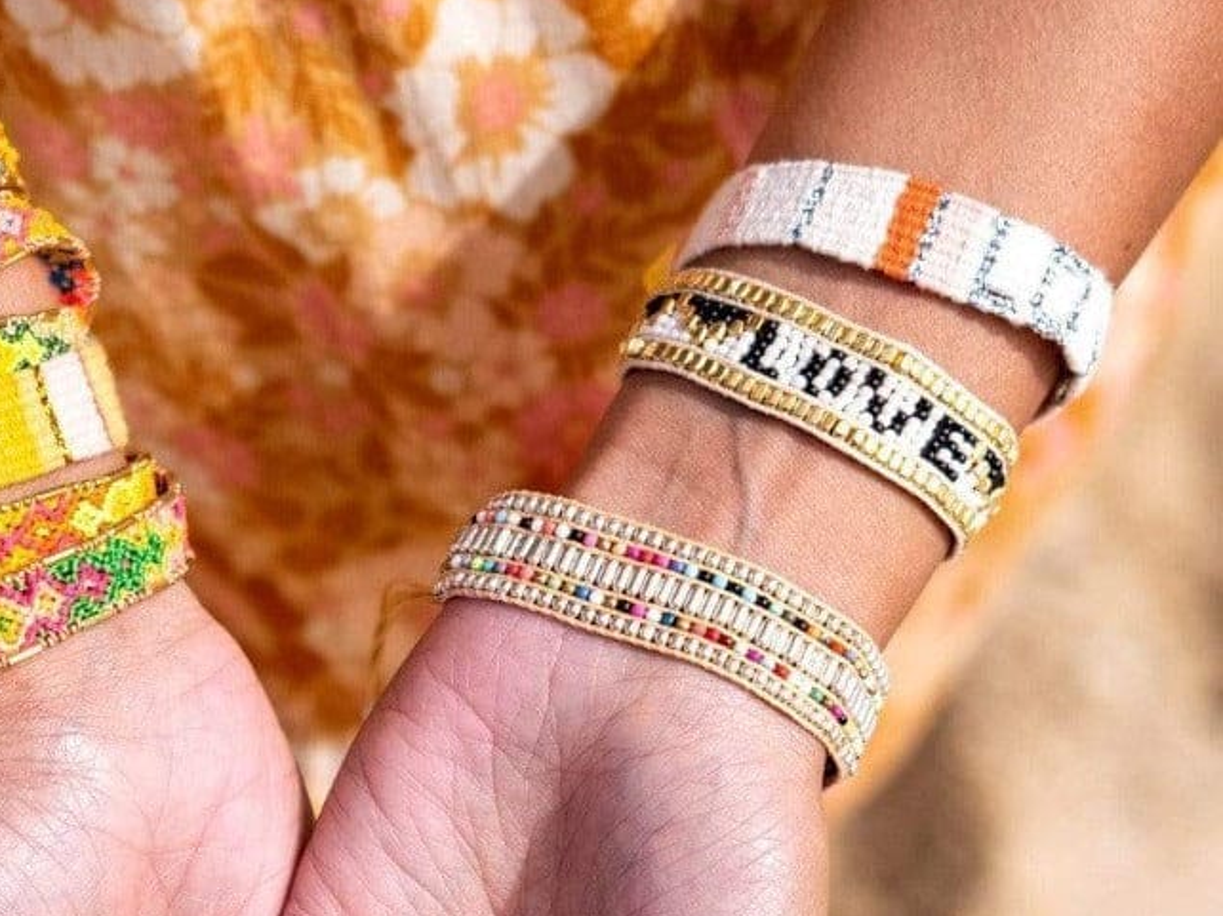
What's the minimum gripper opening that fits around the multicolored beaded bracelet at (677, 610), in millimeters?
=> 16 mm
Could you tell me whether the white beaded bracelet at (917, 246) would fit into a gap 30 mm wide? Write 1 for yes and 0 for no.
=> 1
